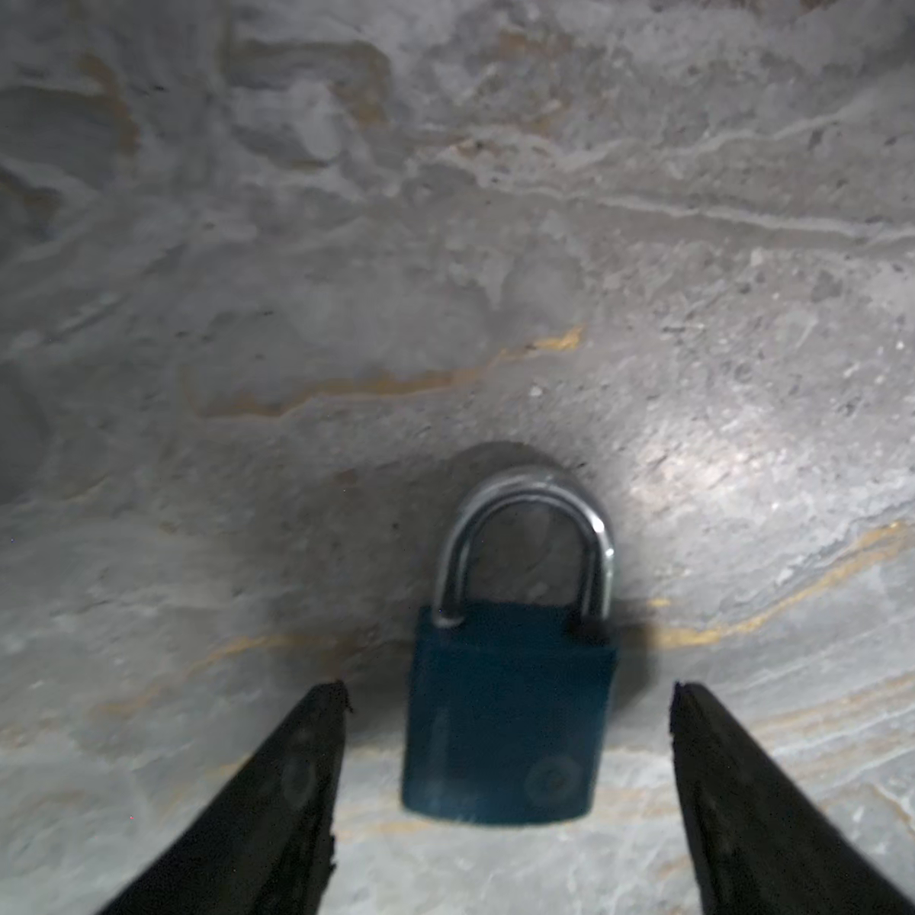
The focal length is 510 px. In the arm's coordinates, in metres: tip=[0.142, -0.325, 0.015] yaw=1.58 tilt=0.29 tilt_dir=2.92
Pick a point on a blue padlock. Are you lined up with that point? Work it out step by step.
Blue padlock: pixel (511, 665)
Where the gripper would land: (507, 724)
Gap right in the image ≈ 0.000 m
Gap up in the image ≈ 0.013 m
Image right, in the arm's axes = (cos(yaw), sin(yaw)) = (cos(1.58), sin(1.58)) = (-0.009, 1.000)
Image up, in the arm's axes = (-sin(yaw), cos(yaw)) = (-1.000, -0.009)
Move = gap right * image right + gap up * image up = 0.000 * (-0.009, 1.000) + 0.013 * (-1.000, -0.009) = (-0.013, 0.000) m
Goal = tip + move = (0.142, -0.325) + (-0.013, 0.000) = (0.129, -0.325) m
Length of the move = sqrt((-0.013)^2 + 0.000^2) = 0.013 m
Lined up (within 0.02 m)? 0.013 < 0.02, so yes
